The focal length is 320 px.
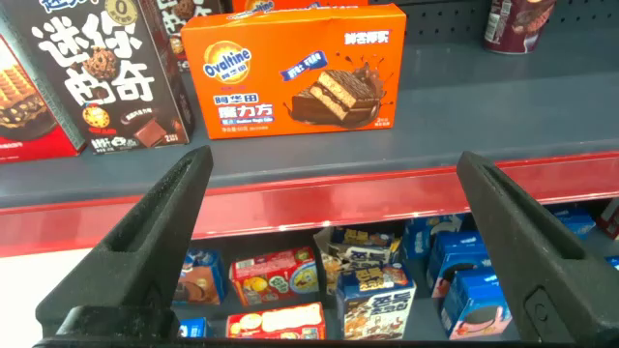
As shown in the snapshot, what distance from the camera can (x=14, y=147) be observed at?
29.0 centimetres

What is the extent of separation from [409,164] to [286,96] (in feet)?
0.397

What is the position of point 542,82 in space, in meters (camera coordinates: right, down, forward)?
(0.274, -0.111, 0.374)

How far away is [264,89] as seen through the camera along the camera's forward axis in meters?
0.273

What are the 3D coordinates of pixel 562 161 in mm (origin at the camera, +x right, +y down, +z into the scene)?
(211, -12, 265)

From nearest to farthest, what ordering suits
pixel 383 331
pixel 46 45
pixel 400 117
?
pixel 46 45 → pixel 400 117 → pixel 383 331

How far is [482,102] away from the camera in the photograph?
0.338 m

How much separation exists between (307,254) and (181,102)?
370 millimetres

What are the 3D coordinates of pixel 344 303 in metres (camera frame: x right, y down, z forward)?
(0.048, 0.181, 0.452)

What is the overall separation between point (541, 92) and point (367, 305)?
1.152 feet

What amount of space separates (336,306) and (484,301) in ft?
0.770

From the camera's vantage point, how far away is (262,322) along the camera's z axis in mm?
492

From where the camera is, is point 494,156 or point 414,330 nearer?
point 494,156

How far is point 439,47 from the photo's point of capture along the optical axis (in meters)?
0.472

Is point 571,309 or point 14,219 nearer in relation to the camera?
point 571,309

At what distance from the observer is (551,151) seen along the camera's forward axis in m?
0.273

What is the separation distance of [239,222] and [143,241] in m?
0.176

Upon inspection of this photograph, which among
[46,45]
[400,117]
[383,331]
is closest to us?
[46,45]

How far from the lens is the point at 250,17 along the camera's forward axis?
24.9 cm

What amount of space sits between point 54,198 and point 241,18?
21.5 cm

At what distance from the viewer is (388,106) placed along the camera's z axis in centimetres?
28.9

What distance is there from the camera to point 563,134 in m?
0.286

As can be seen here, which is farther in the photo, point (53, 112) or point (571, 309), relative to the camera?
point (53, 112)
